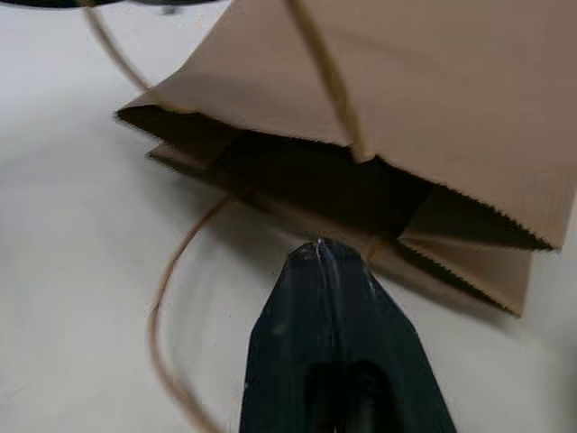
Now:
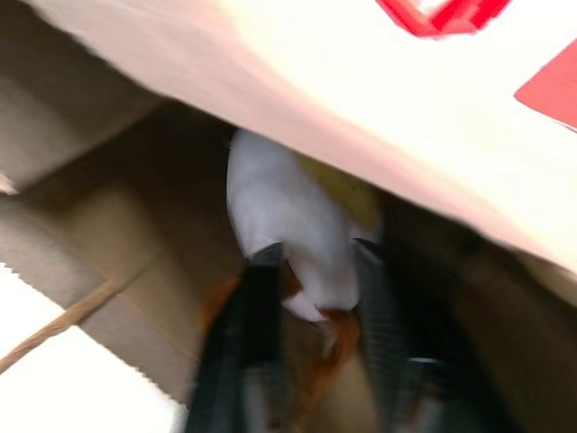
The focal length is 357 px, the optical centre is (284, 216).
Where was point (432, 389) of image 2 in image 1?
on the gripper
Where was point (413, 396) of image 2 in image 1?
on the gripper
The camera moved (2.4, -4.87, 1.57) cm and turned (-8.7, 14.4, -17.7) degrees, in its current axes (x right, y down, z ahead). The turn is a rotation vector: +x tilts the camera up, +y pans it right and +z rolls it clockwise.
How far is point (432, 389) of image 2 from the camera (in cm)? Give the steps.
In image 1: it moves with the camera, so can't triangulate
Depth by eye: about 6.2 cm
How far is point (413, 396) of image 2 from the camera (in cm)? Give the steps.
In image 1: it moves with the camera, so can't triangulate
Depth by eye: about 6.5 cm
